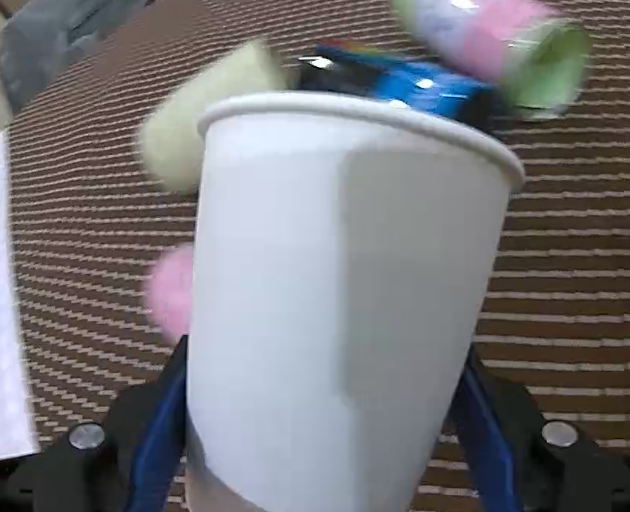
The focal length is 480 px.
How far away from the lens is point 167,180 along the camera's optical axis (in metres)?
0.297

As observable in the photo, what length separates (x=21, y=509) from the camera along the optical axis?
62mm

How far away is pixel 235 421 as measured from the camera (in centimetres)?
8.3

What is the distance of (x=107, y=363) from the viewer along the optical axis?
0.950 feet

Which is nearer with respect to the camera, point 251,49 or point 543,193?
point 543,193

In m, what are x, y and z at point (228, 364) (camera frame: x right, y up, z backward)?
(-0.016, -0.020, -0.083)

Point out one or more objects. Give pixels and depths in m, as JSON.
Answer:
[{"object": "white paper cup", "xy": [332, 323], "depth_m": 0.076}]

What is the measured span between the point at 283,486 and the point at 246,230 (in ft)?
0.157

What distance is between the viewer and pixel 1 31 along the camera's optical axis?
68.2cm

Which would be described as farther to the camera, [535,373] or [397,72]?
[397,72]

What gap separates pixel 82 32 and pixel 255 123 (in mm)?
879

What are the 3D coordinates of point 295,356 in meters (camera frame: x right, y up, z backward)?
(-0.003, -0.017, -0.078)

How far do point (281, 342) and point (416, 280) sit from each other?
0.96 inches

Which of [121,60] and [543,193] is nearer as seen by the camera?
[543,193]

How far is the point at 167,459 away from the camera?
83 mm

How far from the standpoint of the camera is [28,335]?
0.335m

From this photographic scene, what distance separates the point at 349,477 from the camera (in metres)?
0.081

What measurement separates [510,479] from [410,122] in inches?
2.43
